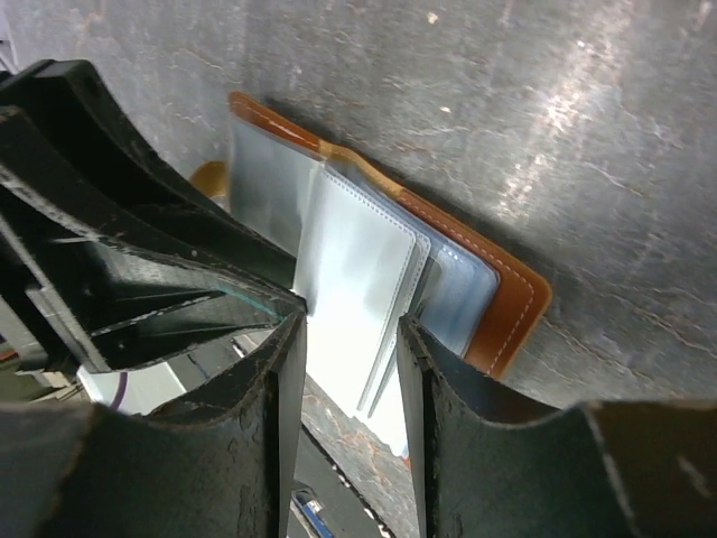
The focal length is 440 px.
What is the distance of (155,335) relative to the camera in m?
0.180

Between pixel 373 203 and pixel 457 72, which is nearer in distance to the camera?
pixel 457 72

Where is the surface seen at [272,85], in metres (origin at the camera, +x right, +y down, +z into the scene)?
(-0.036, -0.079, 0.187)

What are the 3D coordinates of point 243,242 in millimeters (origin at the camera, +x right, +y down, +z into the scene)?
(-48, -12, 187)

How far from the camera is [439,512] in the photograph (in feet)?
0.257

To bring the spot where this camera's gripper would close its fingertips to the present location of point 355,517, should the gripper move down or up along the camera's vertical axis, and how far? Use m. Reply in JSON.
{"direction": "down", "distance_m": 0.122}

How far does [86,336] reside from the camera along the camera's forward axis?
15.8cm

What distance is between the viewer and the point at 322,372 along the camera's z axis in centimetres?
19.5

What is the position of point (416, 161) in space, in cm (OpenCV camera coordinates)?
(2.0, -3.6, 14.7)

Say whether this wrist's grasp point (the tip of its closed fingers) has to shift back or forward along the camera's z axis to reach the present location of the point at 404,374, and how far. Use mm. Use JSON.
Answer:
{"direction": "back", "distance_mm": 30}

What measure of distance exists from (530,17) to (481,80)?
0.063 feet

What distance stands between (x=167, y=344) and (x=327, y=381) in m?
0.069

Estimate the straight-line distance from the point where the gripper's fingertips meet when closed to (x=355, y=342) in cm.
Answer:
2.7

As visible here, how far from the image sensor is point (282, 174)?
18.6 cm

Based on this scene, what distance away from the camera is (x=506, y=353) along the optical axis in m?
0.135

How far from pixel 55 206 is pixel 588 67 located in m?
0.147

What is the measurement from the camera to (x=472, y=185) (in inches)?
5.32

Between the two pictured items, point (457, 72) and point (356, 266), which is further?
point (356, 266)

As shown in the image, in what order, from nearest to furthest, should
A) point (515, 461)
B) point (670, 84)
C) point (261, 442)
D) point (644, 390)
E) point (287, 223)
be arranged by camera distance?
point (515, 461)
point (261, 442)
point (670, 84)
point (644, 390)
point (287, 223)

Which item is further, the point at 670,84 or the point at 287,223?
the point at 287,223

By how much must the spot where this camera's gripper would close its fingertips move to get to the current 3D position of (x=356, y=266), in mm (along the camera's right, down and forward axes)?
(2, -19, 12)

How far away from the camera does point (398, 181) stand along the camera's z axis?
0.155 m

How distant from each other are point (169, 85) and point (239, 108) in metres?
0.081

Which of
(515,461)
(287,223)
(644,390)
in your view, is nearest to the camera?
(515,461)

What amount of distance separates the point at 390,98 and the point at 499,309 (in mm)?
78

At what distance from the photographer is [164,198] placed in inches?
6.83
